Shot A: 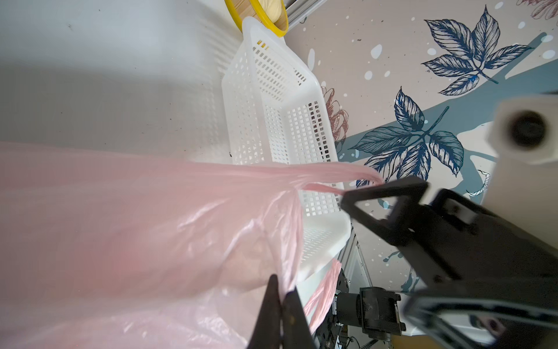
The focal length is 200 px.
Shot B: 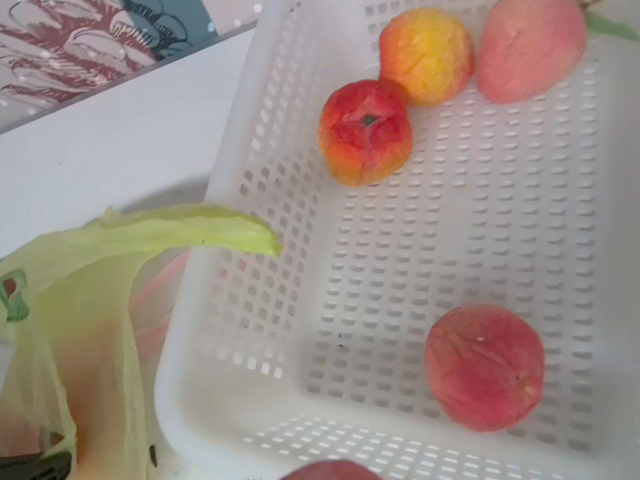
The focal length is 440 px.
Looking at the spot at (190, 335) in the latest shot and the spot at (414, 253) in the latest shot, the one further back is the spot at (414, 253) in the latest shot.
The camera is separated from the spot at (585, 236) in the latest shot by 11.2 in.
